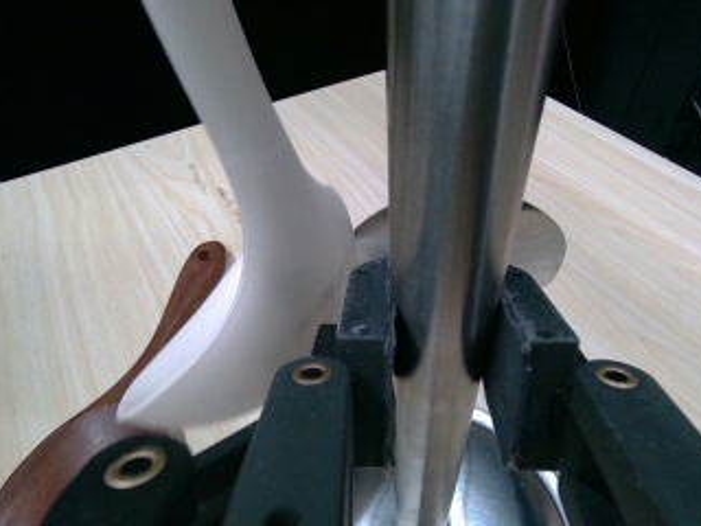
Relative to the camera, the spot at (9, 492) sits at a depth of 0.224 metres.
Comparing how far the stand pole at (456, 165) and the spot at (399, 349) are from the camera, the nearer is the stand pole at (456, 165).
The spot at (353, 204) sits 0.367 metres from the camera.
Of the spot at (158, 150) and the spot at (7, 441), the more remote from the camera is the spot at (158, 150).
Seen from the camera, the spot at (128, 329) lies at a depth of 0.298 metres.
As the crow flies, the spot at (399, 349) to the stand pole at (456, 165) is 0.040 metres.
